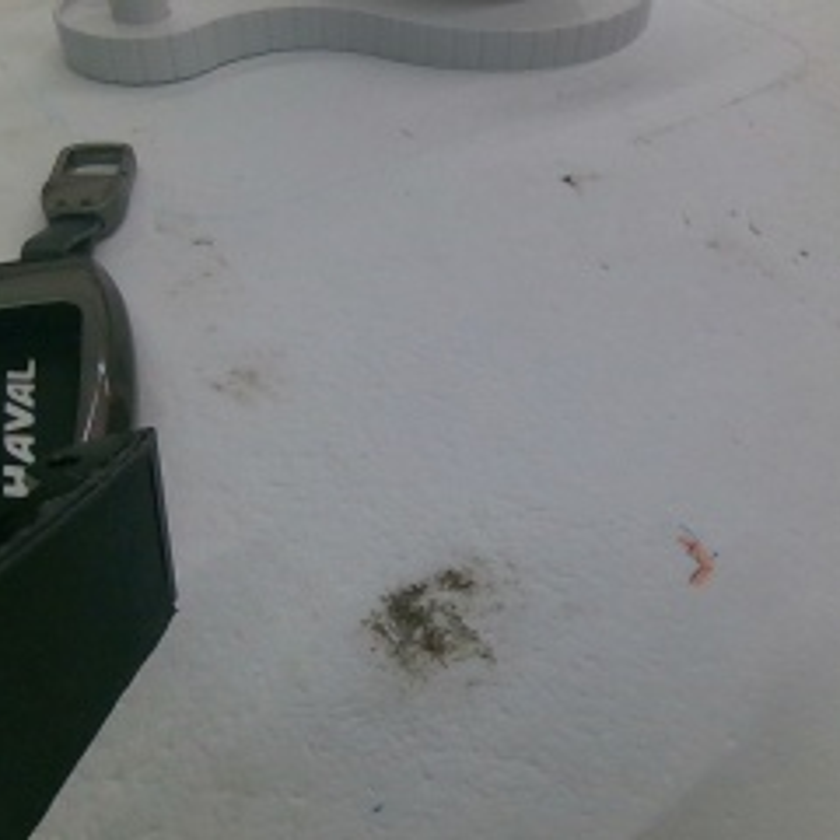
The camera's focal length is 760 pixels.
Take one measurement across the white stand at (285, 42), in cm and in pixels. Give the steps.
True size ≈ 21.4 cm
Endpoints: (64, 42), (624, 42)
Apparent size = 624 - 64 = 560 px
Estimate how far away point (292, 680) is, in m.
0.127
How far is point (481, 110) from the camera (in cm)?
27.2
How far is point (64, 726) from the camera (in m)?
0.070
